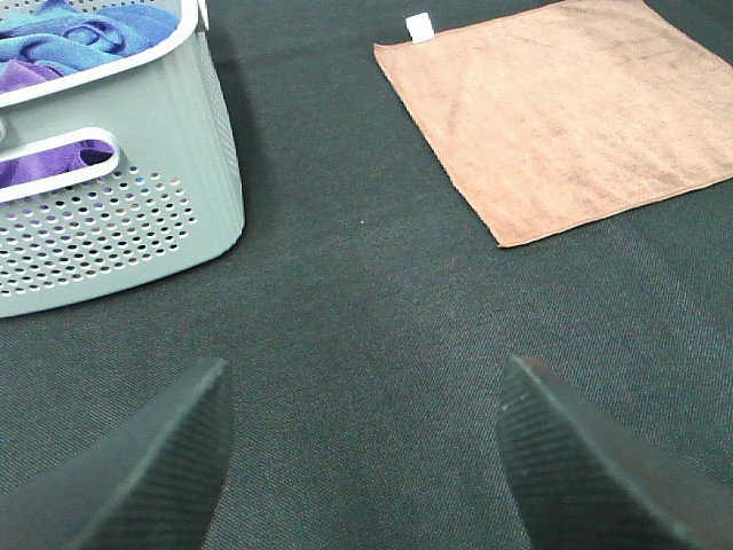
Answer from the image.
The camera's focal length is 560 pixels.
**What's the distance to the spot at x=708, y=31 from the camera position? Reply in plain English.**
The z-distance from the camera to the spot at x=708, y=31 is 64.6 centimeters.

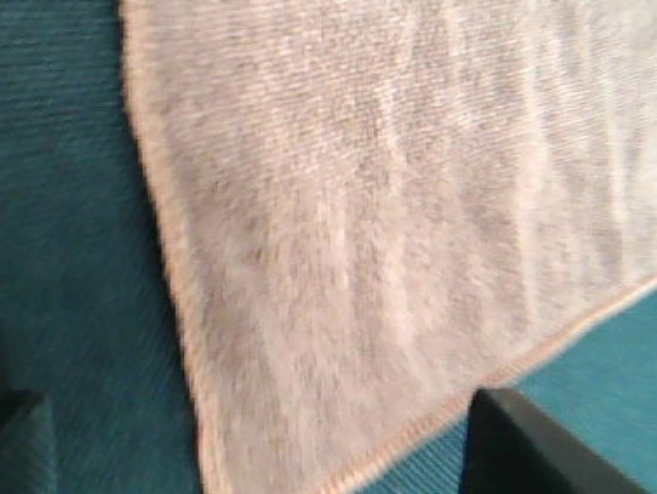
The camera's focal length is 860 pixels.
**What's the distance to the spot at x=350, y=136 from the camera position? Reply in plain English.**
The z-distance from the camera to the spot at x=350, y=136 is 18.2 centimeters.

